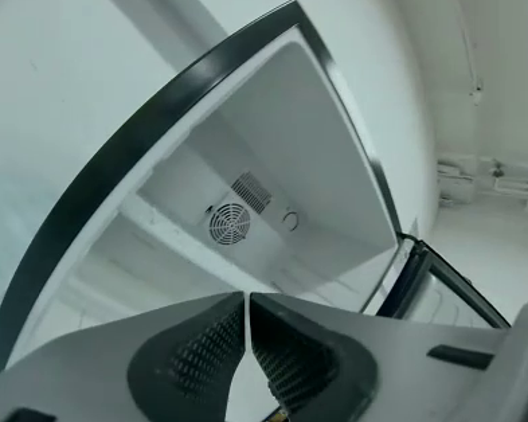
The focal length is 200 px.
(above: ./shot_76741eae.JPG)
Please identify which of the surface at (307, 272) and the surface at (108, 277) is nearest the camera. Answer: surface at (108, 277)
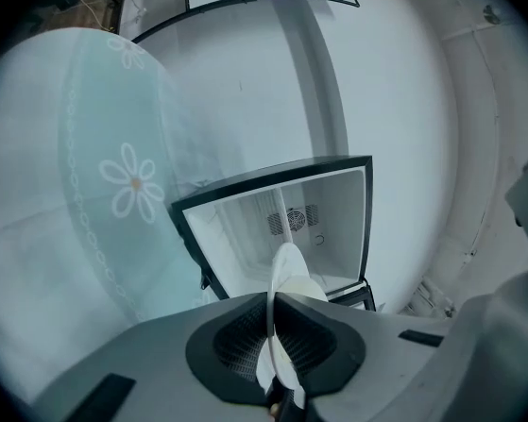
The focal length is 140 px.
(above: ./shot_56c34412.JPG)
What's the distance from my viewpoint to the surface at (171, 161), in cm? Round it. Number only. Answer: 34
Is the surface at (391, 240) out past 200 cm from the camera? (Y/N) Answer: N
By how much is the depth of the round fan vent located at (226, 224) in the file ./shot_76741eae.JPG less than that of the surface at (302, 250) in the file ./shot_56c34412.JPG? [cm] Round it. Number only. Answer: 21
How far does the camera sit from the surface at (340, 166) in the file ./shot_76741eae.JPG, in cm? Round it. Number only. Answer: 25
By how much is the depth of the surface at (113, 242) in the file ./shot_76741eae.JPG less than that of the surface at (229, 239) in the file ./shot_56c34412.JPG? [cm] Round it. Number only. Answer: 22
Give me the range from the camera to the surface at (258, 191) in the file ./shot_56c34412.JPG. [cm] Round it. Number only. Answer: 28
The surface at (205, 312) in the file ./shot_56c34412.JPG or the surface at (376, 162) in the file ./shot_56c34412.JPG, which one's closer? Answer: surface at (205, 312) in the file ./shot_56c34412.JPG
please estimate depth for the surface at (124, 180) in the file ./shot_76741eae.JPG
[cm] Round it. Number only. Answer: 10
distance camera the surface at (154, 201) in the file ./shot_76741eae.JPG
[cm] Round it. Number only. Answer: 29
